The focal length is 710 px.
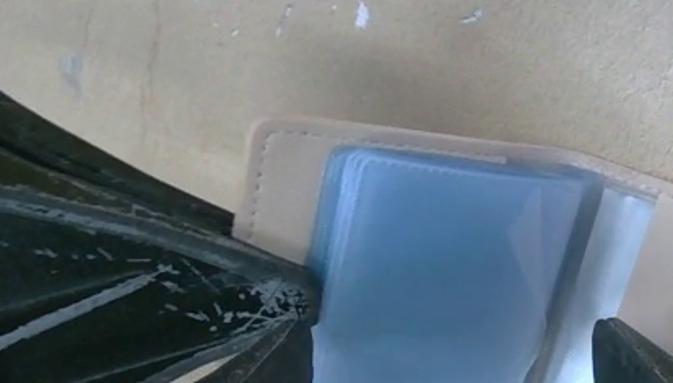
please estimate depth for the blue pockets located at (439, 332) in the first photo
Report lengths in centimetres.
15.5 centimetres
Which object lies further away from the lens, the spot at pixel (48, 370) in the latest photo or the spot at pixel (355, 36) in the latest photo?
the spot at pixel (355, 36) in the latest photo
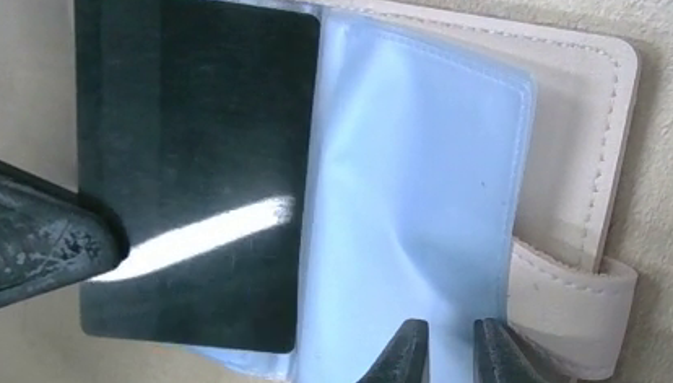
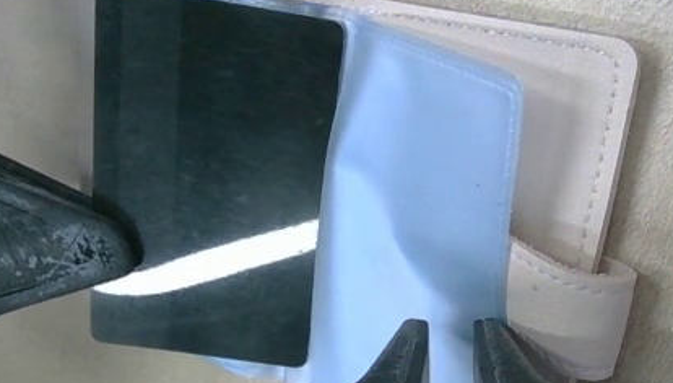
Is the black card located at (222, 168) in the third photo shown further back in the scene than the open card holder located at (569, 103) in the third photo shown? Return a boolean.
true
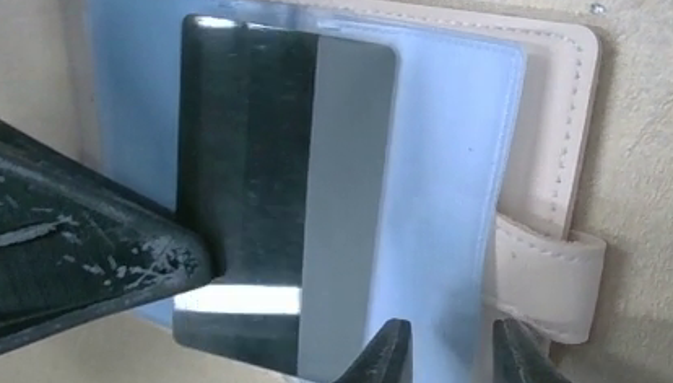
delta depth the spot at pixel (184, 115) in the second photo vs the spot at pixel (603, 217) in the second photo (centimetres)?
5.3 centimetres
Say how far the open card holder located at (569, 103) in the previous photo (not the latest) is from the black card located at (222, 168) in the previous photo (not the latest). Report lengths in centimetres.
9.0 centimetres
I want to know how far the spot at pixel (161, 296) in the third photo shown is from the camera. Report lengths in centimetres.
19.7 centimetres
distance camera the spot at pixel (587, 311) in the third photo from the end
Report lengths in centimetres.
12.5 centimetres
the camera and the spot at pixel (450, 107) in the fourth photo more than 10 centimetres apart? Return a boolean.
true
